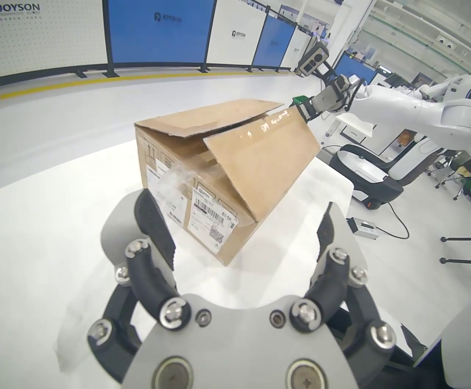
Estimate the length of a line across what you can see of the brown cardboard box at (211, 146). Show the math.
Actual span ≈ 22.3 cm
Opposite edges: (171, 114), (279, 201)
Apparent span = sqrt((279 - 171)^2 + (201 - 114)^2) = 139 px
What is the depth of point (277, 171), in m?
0.277
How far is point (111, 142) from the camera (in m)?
1.302
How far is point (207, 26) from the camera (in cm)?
240.3
